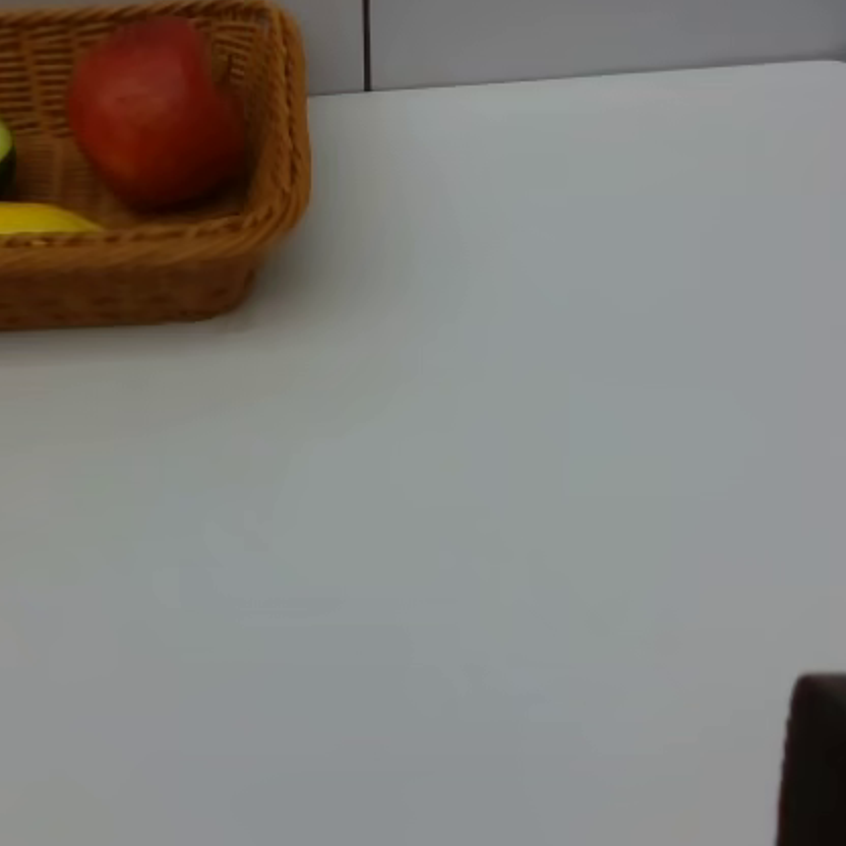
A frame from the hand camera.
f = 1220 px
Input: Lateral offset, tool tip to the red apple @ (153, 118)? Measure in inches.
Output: Close to 2.7 in to the left.
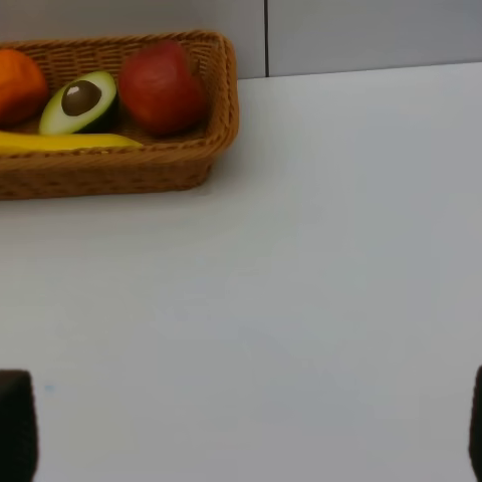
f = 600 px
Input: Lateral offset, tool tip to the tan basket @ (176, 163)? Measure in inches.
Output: Close to 2.0 in to the left.
